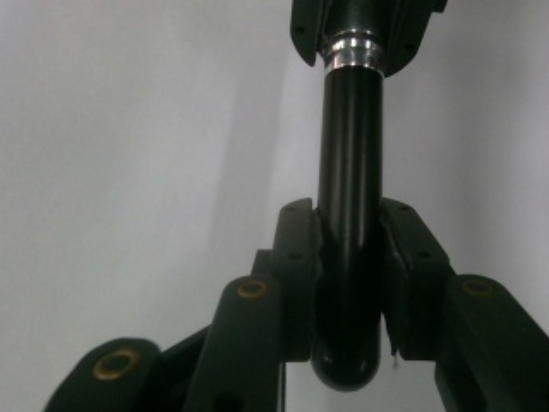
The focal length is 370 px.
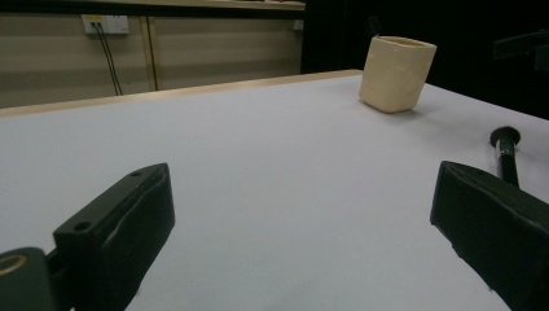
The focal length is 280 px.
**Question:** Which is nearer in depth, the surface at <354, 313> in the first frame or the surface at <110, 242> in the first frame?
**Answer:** the surface at <354, 313> in the first frame

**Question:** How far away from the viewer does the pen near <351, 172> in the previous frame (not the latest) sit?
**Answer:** about 8.8 cm

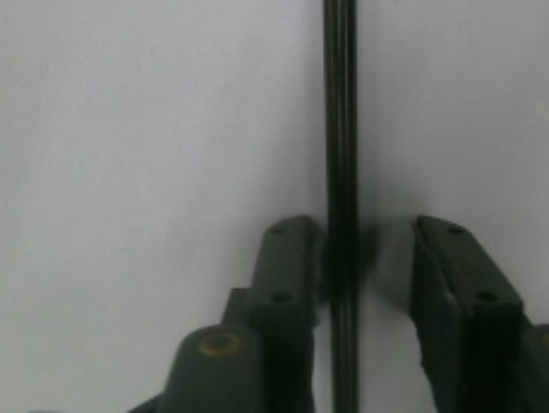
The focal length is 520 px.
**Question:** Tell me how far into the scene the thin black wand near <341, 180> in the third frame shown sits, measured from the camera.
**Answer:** about 9.9 cm

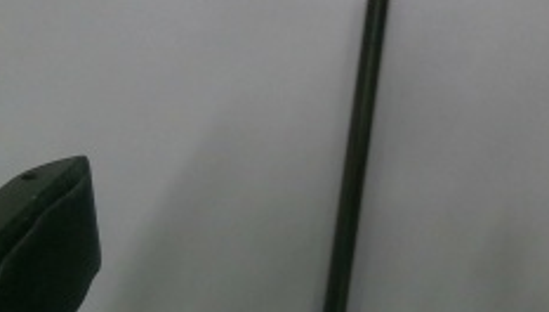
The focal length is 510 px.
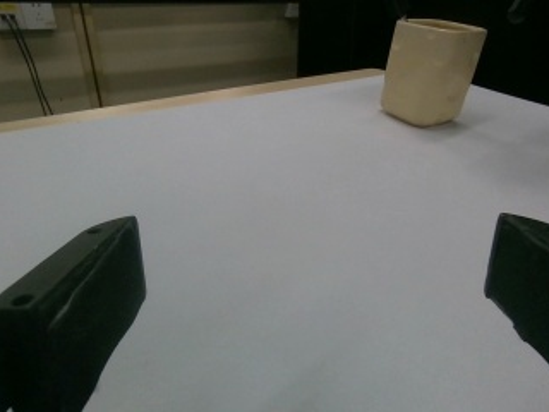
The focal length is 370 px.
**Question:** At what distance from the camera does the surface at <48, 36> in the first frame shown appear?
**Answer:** about 16.7 cm

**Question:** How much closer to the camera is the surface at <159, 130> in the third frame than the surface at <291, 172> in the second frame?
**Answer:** 19.5 cm

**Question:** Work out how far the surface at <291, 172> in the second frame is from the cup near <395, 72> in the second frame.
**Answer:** about 25.9 cm

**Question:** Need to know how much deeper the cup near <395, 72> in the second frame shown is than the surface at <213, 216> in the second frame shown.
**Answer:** about 19.9 cm

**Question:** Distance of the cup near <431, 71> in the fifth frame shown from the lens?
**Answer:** about 40.6 cm

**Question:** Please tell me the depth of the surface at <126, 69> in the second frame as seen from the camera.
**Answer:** about 135.1 cm

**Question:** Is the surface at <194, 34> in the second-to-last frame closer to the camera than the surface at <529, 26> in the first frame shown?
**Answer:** yes

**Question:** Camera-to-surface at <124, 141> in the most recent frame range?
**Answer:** about 36.5 cm

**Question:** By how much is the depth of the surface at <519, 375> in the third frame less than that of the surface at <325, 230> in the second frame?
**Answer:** 16.7 cm

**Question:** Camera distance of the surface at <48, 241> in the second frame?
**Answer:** about 19.8 cm

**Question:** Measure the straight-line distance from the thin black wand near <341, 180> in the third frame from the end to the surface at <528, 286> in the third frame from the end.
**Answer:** about 4.6 cm

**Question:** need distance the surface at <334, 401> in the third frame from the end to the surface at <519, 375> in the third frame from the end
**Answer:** about 5.4 cm

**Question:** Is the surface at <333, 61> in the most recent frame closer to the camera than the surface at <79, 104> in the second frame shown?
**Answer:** no

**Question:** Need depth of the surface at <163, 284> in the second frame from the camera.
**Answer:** about 17.8 cm

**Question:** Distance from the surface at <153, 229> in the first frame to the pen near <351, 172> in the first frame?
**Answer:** about 8.8 cm

